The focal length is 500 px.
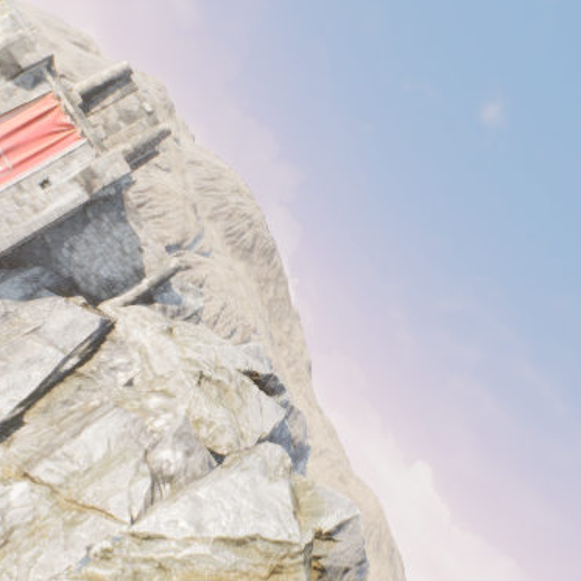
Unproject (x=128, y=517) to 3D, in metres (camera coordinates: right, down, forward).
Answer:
(-6.83, 9.51, 20.07)

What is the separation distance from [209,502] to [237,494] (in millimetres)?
1454

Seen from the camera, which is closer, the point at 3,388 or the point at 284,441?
the point at 3,388

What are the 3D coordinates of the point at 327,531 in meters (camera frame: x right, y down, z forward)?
(1.62, 11.16, 22.70)

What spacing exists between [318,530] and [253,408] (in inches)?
408

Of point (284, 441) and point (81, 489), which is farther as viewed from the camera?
point (284, 441)

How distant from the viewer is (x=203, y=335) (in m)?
34.1

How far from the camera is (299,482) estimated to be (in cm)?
2660

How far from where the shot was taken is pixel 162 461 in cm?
2321

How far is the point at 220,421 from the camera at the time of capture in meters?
28.1

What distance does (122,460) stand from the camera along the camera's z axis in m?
22.8

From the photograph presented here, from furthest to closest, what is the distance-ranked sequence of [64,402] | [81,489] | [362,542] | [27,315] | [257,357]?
[257,357]
[27,315]
[64,402]
[362,542]
[81,489]

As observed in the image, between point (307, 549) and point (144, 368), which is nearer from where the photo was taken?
point (307, 549)

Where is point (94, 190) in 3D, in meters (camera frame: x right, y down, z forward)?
(-11.70, -5.83, 28.99)

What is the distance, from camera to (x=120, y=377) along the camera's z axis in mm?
28847

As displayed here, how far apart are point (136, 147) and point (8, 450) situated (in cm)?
2134

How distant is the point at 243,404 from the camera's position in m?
31.4

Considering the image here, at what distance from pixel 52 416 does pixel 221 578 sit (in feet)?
41.8

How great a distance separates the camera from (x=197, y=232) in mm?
77886

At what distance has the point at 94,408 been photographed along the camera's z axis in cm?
2620

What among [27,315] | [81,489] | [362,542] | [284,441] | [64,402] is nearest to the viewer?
[81,489]

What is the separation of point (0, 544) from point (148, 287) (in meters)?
17.5

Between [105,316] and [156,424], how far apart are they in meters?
9.01
